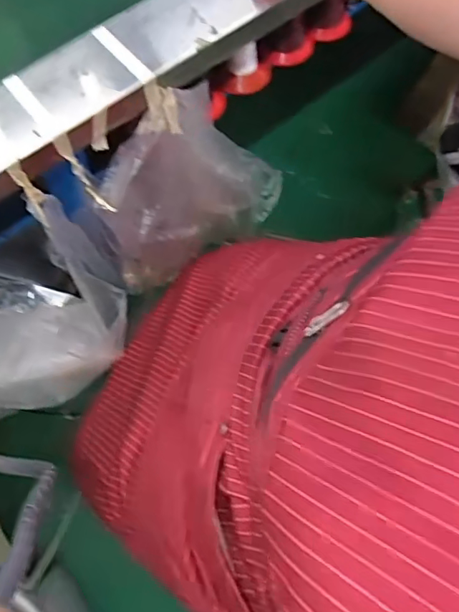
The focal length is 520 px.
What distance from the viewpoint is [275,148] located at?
1.25 metres

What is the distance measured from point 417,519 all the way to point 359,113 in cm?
118.7

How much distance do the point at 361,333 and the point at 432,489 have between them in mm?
75

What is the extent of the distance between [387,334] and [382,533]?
0.08 metres

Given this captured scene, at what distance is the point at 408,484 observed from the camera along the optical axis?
0.696 feet

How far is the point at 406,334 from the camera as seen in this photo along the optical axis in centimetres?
24.7

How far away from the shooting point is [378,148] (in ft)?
4.17

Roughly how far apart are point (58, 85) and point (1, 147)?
8.5 cm

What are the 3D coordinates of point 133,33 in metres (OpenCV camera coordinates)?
(-0.100, -0.288, 0.484)

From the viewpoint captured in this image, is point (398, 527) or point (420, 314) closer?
point (398, 527)

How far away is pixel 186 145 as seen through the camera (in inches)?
22.92

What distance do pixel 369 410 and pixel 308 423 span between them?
3.2 cm

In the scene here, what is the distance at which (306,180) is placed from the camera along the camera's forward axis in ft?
4.14

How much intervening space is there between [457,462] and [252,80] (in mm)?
552

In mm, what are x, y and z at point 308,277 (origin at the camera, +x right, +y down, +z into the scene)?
(59, -30, 423)

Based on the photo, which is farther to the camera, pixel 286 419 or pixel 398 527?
pixel 286 419

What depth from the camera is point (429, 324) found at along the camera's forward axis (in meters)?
0.25

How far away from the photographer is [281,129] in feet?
4.08

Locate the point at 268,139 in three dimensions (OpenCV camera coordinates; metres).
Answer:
(0.094, -0.426, 1.243)

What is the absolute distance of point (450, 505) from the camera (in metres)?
0.20
